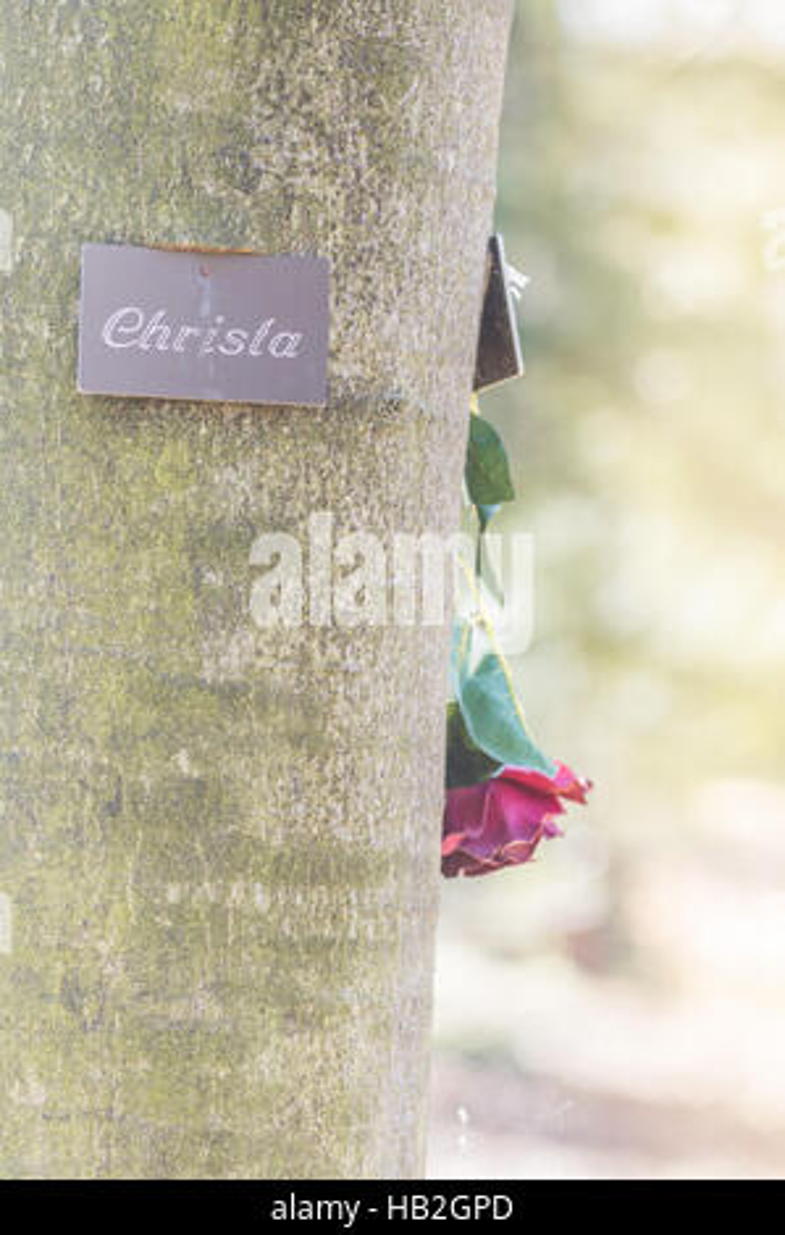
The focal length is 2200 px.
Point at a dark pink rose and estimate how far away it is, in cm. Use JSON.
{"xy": [505, 818], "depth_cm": 86.8}
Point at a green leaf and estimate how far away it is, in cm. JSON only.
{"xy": [492, 702], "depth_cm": 87.5}
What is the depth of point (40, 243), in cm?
70.6
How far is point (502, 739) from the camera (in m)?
0.87
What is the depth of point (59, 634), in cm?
70.7
